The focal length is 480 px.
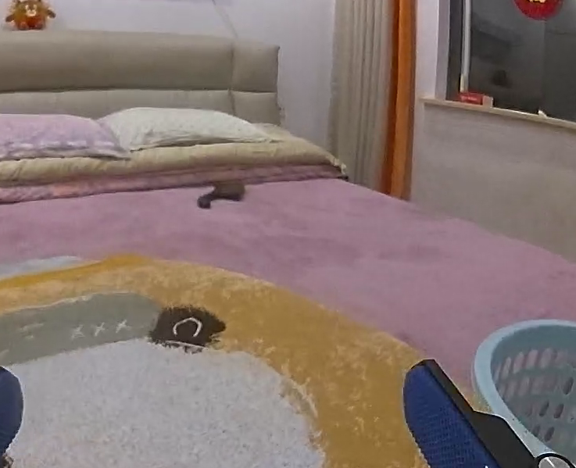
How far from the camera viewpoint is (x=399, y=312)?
2.805ft

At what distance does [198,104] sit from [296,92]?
75.9 centimetres

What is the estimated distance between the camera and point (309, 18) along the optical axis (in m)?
2.756

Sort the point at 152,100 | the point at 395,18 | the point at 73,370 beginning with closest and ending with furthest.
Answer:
1. the point at 73,370
2. the point at 152,100
3. the point at 395,18

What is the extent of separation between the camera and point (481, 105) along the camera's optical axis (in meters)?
2.149

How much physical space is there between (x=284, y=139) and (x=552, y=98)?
1.280 metres

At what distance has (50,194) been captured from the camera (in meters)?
1.411

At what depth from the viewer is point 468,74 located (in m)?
2.292

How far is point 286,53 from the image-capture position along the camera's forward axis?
2730 millimetres

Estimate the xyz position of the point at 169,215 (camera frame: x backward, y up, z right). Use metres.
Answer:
(-1.329, 0.053, -0.332)

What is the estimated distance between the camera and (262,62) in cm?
249.2

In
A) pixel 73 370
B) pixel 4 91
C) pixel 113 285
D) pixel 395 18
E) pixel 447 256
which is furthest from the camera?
pixel 395 18

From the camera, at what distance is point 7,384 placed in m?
0.093

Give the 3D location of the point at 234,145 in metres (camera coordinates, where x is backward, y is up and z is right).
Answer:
(-1.875, 0.350, -0.209)

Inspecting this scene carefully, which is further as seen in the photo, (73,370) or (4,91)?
(4,91)

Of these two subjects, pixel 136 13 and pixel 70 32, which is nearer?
pixel 70 32

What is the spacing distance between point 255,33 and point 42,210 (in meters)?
1.787

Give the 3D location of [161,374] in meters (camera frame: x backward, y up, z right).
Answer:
(-0.279, -0.087, -0.076)

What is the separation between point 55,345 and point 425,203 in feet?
7.881

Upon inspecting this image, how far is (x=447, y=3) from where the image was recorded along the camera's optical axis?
7.387ft

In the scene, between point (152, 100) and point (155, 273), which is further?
point (152, 100)

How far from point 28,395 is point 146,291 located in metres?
0.146
